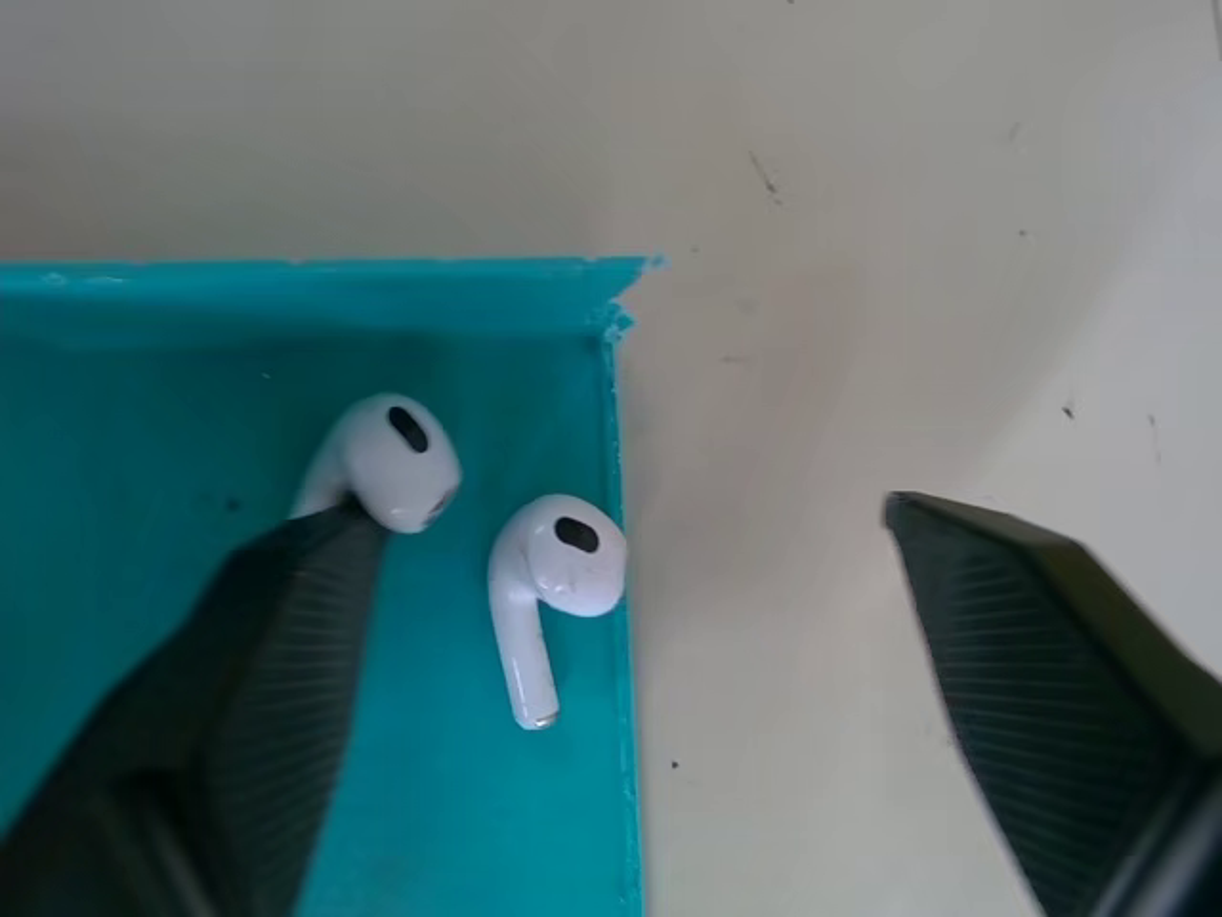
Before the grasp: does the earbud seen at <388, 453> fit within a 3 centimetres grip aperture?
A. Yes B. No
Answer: A
